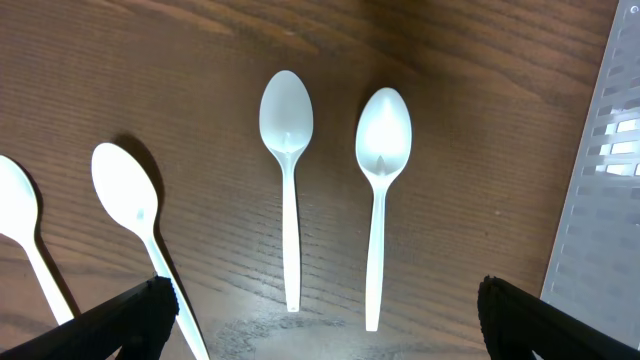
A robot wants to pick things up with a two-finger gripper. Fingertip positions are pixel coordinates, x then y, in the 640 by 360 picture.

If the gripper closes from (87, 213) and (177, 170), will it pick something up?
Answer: Yes

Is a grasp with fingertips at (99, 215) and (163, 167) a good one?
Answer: Yes

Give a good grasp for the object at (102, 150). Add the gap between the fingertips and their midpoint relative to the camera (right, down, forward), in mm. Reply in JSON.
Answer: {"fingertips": [[95, 212], [167, 170]], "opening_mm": 60, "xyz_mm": [-135, 8, 229]}

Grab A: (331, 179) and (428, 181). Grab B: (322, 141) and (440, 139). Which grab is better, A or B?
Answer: B

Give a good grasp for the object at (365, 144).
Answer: [[339, 141], [423, 140]]

